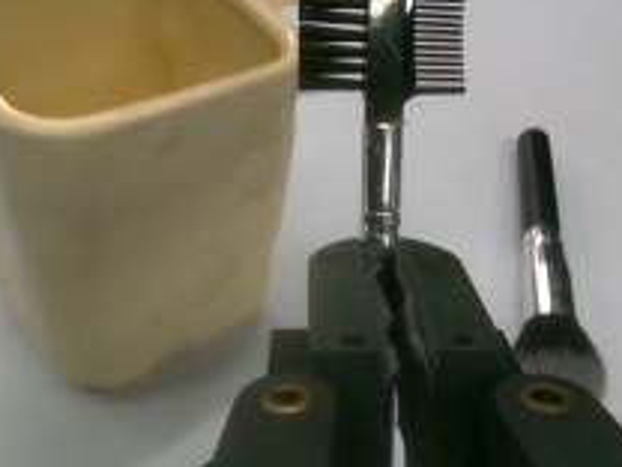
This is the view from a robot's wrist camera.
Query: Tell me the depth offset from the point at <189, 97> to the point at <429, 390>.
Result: -69 mm
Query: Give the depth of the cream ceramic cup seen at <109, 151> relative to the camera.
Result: 138 mm
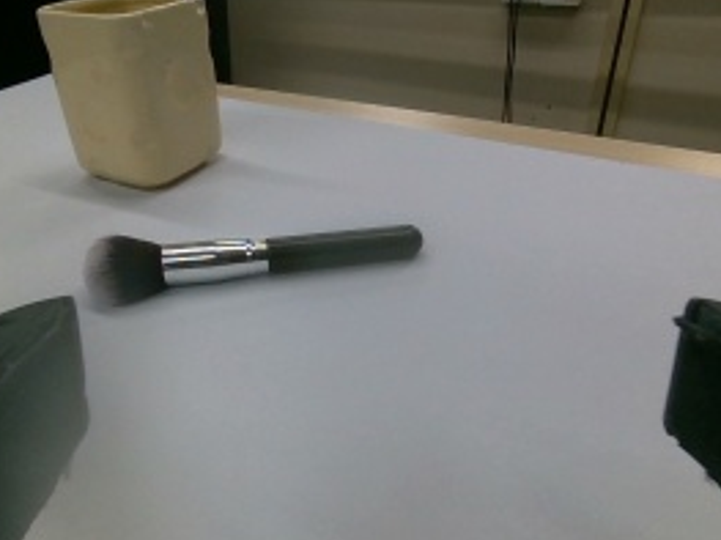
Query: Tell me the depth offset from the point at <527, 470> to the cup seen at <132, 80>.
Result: 140 mm
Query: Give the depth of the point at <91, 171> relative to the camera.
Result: 391 mm
